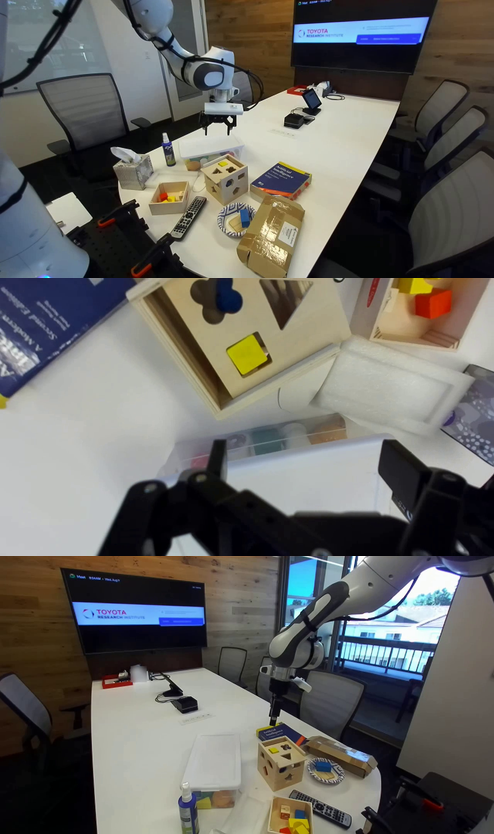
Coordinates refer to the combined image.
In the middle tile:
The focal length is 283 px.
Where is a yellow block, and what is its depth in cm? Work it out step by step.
Position in the image: (247, 354)
Endpoints: (238, 341), (256, 368)
Size in the image = sqrt((256 - 238)**2 + (368 - 341)**2) = 32 px
Physical size ~ 3.1 cm
Depth = focal length * physical size / size in the image = 283 * 3.1 / 32 = 27.4 cm
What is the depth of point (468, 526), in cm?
11.5
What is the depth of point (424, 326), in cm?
42.2
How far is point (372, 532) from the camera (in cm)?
8.8
